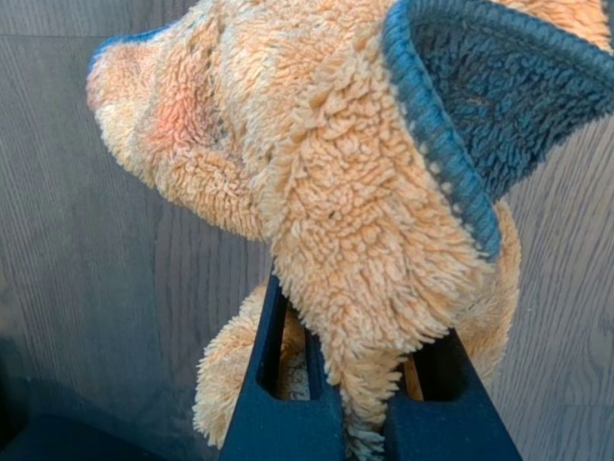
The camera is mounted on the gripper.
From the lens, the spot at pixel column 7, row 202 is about 43 centimeters away.
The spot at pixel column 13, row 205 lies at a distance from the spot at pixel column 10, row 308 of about 10 centimeters.
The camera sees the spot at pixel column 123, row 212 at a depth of 43 centimeters.
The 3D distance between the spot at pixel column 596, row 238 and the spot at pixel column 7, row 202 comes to 47 centimeters.
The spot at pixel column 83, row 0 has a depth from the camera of 37 centimeters.
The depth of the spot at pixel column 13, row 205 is 43 centimeters.
